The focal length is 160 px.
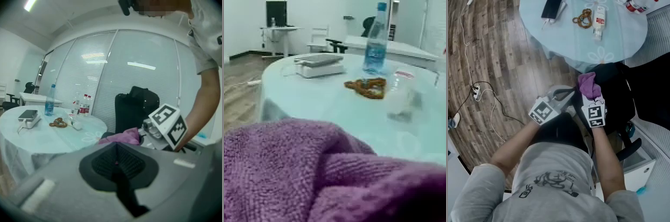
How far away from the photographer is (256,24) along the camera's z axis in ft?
11.31

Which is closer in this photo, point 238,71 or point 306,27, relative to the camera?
point 238,71

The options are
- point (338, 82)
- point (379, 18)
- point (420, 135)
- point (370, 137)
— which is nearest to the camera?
point (370, 137)

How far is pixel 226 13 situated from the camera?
8.801 feet

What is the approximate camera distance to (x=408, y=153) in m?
0.24

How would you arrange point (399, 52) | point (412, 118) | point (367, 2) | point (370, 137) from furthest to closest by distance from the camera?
point (367, 2) → point (399, 52) → point (412, 118) → point (370, 137)

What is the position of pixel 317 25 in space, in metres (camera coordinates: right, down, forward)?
(-0.310, -1.891, 3.359)

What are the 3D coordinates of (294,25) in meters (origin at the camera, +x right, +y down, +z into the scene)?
(-0.842, -1.988, 3.403)

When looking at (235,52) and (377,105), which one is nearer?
(377,105)

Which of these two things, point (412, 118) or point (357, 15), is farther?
point (357, 15)

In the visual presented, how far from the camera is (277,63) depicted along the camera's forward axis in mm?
556

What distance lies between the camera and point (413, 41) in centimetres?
168.2

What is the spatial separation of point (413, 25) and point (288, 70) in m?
1.78

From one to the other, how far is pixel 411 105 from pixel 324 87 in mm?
206

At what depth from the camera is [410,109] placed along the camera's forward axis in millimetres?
368

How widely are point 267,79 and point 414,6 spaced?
1.96 m

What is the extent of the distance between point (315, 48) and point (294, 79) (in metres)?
3.31

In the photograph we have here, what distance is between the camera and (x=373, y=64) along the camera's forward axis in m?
0.56

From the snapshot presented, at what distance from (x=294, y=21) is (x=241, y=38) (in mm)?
1448

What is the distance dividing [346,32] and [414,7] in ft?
6.36

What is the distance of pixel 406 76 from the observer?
354mm

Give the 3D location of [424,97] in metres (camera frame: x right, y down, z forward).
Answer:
(0.248, -0.033, 0.452)

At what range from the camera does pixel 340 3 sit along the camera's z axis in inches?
121.90
